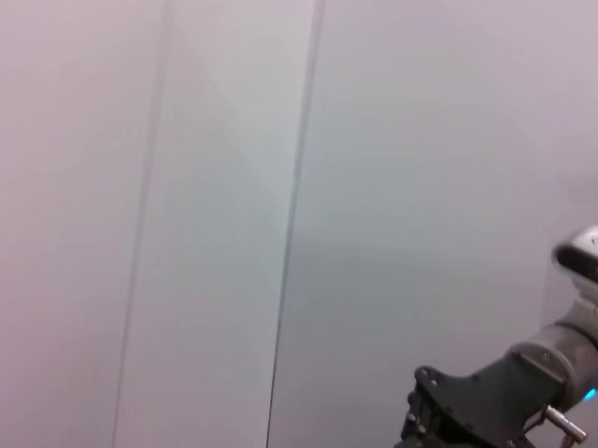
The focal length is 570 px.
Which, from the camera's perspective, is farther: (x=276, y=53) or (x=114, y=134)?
(x=276, y=53)

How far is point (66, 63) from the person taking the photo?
1.494 feet

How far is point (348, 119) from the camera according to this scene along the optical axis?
88.0 cm

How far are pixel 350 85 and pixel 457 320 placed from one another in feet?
1.276

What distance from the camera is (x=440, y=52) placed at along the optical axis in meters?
0.866

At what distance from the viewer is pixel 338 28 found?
0.894 metres

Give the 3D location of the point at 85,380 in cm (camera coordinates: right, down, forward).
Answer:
(-18.4, 13.7, 51.0)

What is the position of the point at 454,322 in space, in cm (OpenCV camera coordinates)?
(23.3, 13.9, 82.5)

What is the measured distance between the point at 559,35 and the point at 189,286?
64.0cm

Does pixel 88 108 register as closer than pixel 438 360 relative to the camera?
Yes

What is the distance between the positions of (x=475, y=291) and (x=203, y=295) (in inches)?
15.61

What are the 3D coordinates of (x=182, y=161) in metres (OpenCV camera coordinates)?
(-0.120, -0.071, 0.621)

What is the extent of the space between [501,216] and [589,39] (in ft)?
0.932

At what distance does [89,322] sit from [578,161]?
684 mm

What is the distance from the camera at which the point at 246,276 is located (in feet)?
2.561

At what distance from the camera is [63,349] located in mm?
481

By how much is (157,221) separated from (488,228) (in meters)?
0.488

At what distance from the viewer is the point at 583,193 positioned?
31.79 inches

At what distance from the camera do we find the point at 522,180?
0.828m

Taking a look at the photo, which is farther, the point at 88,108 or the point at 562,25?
the point at 562,25

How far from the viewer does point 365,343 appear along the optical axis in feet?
2.769
